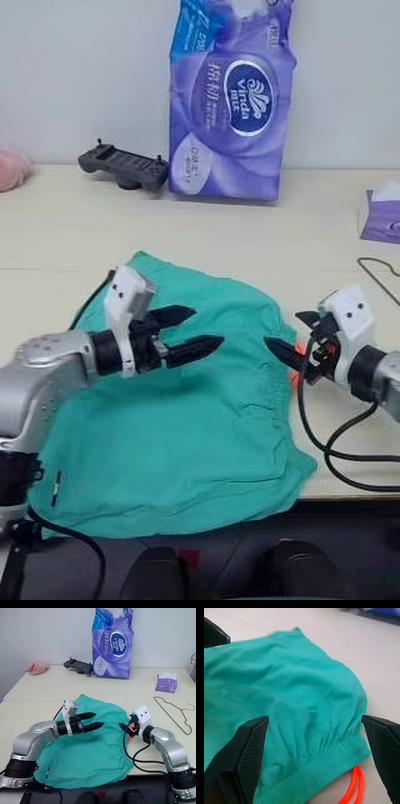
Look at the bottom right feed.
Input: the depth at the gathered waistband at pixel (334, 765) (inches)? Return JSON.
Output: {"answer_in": 5.0}
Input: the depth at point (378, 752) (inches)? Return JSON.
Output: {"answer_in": 3.3}
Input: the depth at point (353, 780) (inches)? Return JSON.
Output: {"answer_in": 5.3}
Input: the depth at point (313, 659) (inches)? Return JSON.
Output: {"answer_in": 10.0}
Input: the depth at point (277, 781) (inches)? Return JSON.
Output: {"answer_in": 4.6}
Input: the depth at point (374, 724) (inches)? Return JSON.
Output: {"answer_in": 3.5}
